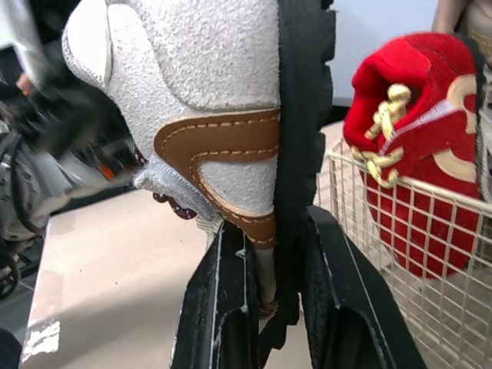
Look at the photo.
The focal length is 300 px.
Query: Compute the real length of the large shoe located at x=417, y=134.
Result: 5.8 in
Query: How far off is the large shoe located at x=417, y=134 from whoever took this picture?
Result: 6.3 in
